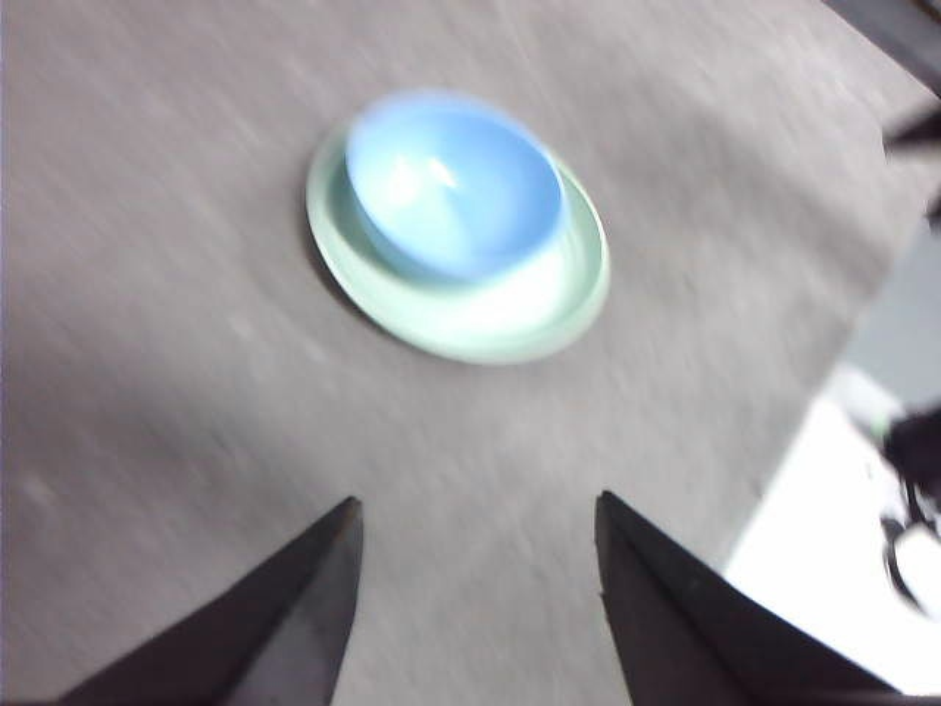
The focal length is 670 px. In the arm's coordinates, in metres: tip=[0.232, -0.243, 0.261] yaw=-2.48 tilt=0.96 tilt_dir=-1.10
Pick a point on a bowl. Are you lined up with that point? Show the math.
Bowl: pixel (455, 186)
Going straight down, the gripper lands at: (357, 682)
Offset right in the image ≈ 0.036 m
Offset up in the image ≈ 0.318 m
Image right, in the arm's axes = (cos(yaw), sin(yaw)) = (cos(-2.48), sin(-2.48)) = (-0.789, -0.614)
Image up, in the arm's axes = (-sin(yaw), cos(yaw)) = (0.614, -0.789)
Move = offset right · image right + offset up · image up = 0.036 · (-0.789, -0.614) + 0.318 · (0.614, -0.789) = (0.167, -0.273) m
Target = tip + move = (0.232, -0.243) + (0.167, -0.273) = (0.399, -0.516) m
Length of the move = √(0.167² + (-0.273)²) = 0.320 m
Lined up (within 0.02 m)? 0.320 ≥ 0.02, so no
